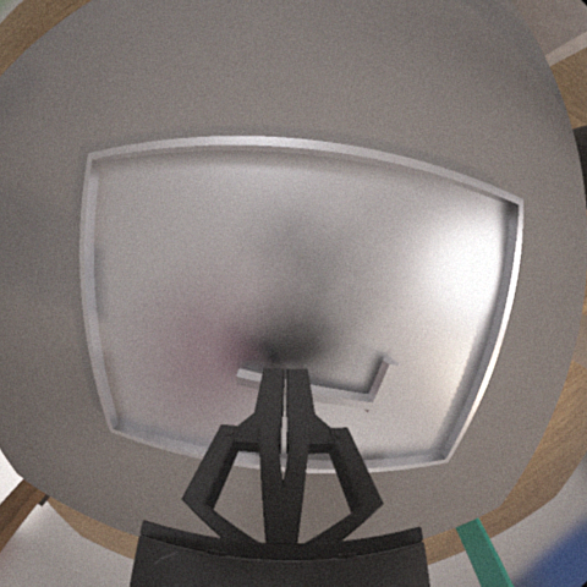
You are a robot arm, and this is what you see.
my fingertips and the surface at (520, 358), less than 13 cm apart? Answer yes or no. No.
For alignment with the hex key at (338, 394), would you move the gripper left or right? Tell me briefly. Going by the photo, right.
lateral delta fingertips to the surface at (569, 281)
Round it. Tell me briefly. Just about 22 cm to the right.
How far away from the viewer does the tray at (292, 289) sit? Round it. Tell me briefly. Depth: 12 cm.
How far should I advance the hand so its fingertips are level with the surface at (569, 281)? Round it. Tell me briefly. 3 cm.
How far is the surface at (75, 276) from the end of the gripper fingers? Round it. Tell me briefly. Approximately 14 cm.
